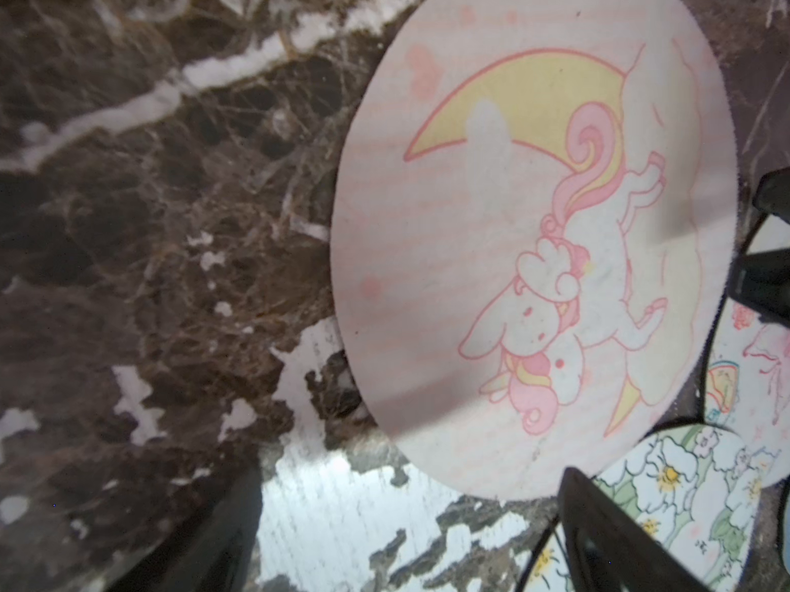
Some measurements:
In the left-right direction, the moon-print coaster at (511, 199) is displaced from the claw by three centimetres to the right.
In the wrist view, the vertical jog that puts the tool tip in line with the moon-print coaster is six centimetres up.
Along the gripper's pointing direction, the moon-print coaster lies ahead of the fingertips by five centimetres.
